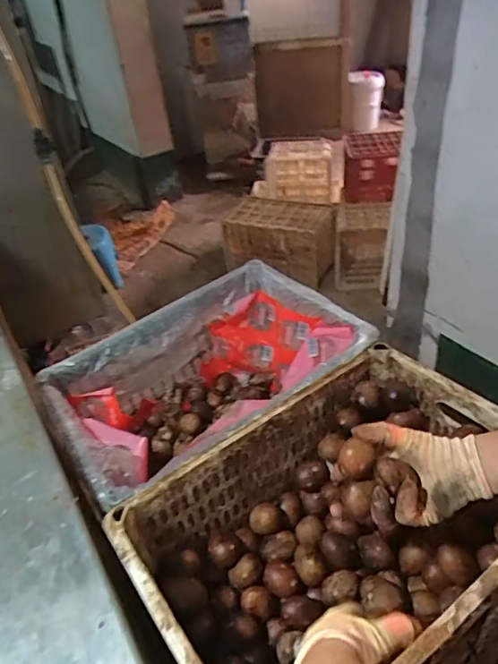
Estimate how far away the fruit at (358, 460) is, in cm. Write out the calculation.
Opposite edges: (353, 436), (353, 480)
True size ≈ 4.4 cm
Apparent size = 480 - 436 = 44 px
Focal length ≈ 510 px
Distance = focal length × true size / apparent size = 510 × 4.4 / 44 = 51.0 cm
